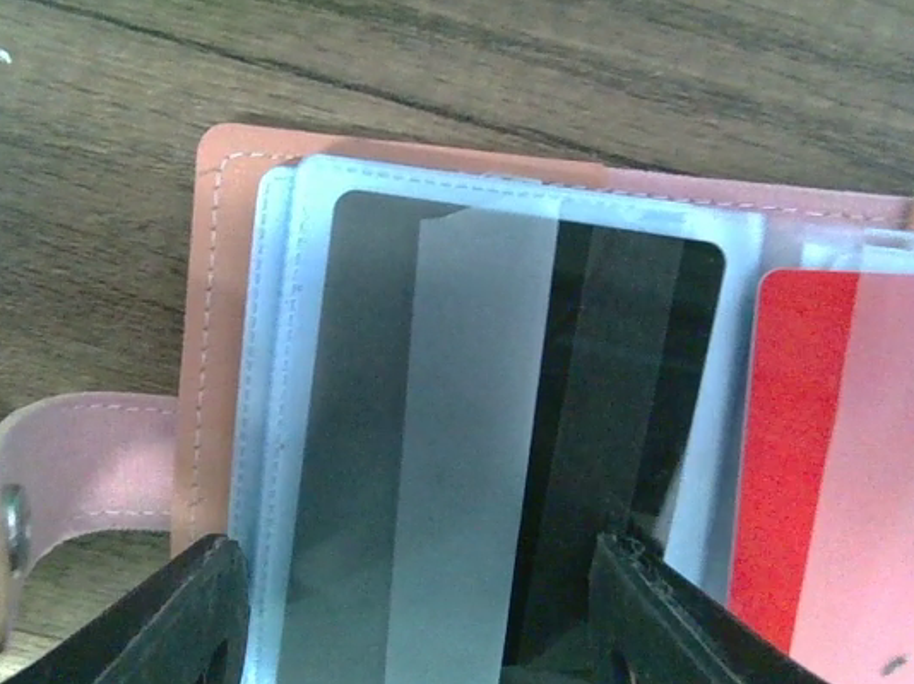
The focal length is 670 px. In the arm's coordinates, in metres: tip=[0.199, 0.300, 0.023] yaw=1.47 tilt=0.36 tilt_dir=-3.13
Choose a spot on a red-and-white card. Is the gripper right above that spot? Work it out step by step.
Red-and-white card: pixel (842, 457)
Going straight down, the gripper lands at: (420, 579)
Gap right in the picture ≈ 0.059 m
Gap up in the picture ≈ 0.018 m
Picture right, in the arm's axes = (cos(yaw), sin(yaw)) = (cos(1.47), sin(1.47)) = (0.101, 0.995)
Picture up, in the arm's axes = (-sin(yaw), cos(yaw)) = (-0.995, 0.101)
Move = gap right * picture right + gap up * picture up = 0.059 * (0.101, 0.995) + 0.018 * (-0.995, 0.101) = (-0.012, 0.061) m
New position = tip + move = (0.199, 0.300) + (-0.012, 0.061) = (0.187, 0.361) m
Length of the move = sqrt((-0.012)^2 + 0.061^2) = 0.062 m
Lined up (within 0.02 m)? 0.062 >= 0.02, so no
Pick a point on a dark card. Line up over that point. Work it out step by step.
Dark card: pixel (618, 373)
Going straight down, the gripper lands at: (420, 579)
Gap right in the picture ≈ 0.027 m
Gap up in the picture ≈ 0.030 m
Picture right, in the arm's axes = (cos(yaw), sin(yaw)) = (cos(1.47), sin(1.47)) = (0.101, 0.995)
Picture up, in the arm's axes = (-sin(yaw), cos(yaw)) = (-0.995, 0.101)
Move = gap right * picture right + gap up * picture up = 0.027 * (0.101, 0.995) + 0.030 * (-0.995, 0.101) = (-0.027, 0.030) m
New position = tip + move = (0.199, 0.300) + (-0.027, 0.030) = (0.172, 0.330) m
Length of the move = sqrt((-0.027)^2 + 0.030^2) = 0.040 m
Lined up before the move (within 0.02 m)? 0.040 >= 0.02, so no
